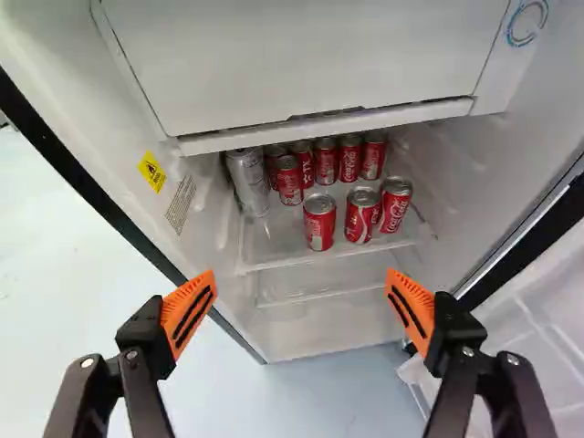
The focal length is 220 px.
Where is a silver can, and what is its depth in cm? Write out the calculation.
Location: (247, 178)
Edges: (234, 186), (266, 180)
Size in the image = sqrt((266 - 234)^2 + (186 - 180)^2) = 33 px
Physical size: about 6.5 cm
Depth = focal length * physical size / size in the image = 220 * 6.5 / 33 = 43.3 cm
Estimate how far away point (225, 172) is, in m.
0.43
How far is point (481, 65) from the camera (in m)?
0.21
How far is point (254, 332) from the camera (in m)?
0.50
